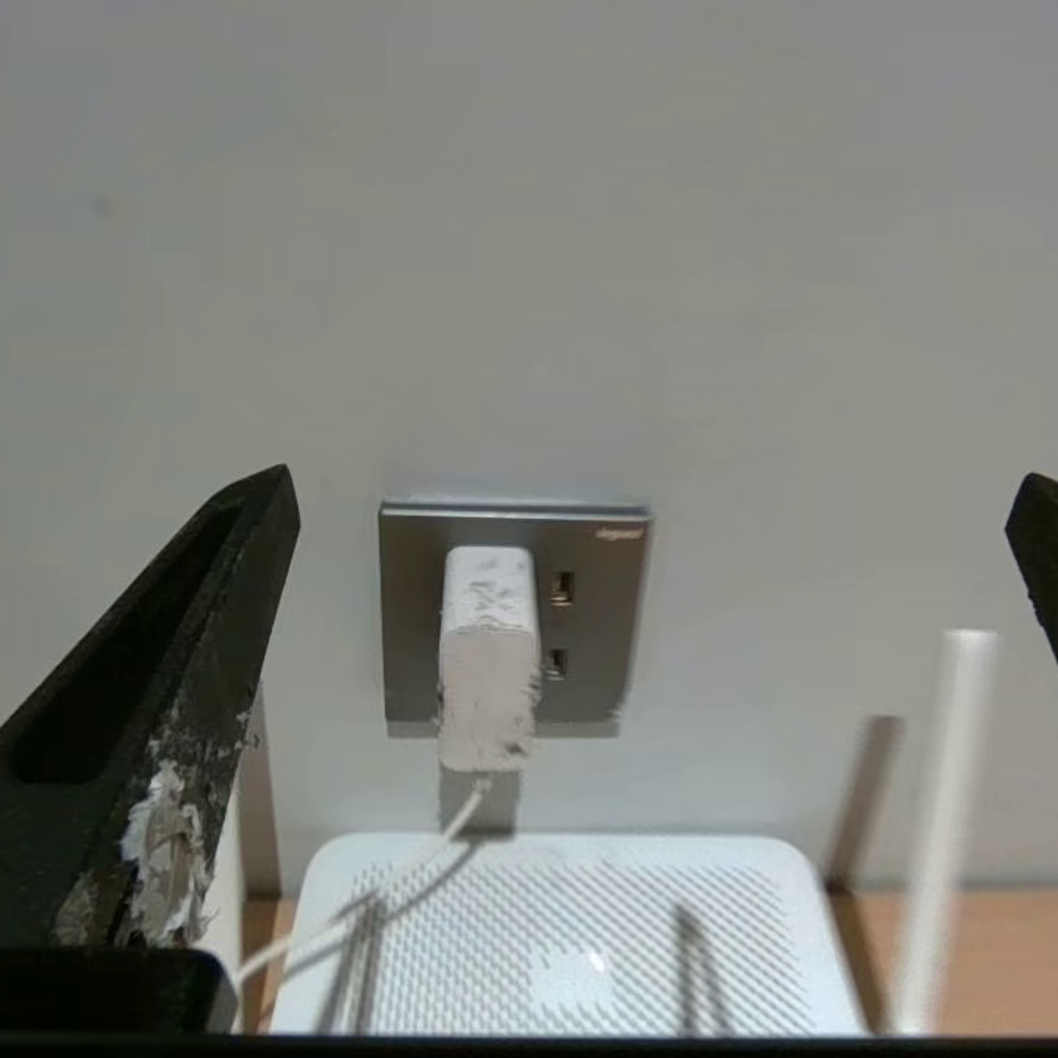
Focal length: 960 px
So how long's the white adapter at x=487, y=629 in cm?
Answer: 7.3
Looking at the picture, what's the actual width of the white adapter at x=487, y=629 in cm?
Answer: 3.1
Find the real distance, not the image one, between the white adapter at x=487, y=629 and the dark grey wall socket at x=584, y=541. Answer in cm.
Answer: 5.0
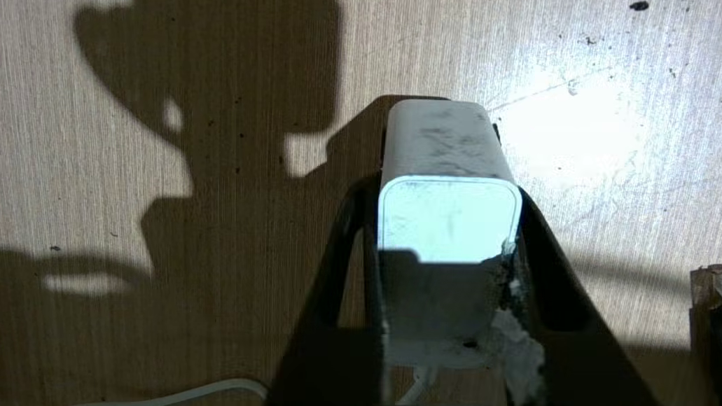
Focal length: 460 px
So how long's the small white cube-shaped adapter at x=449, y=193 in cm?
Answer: 7.7
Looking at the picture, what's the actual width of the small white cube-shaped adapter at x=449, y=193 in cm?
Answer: 3.2
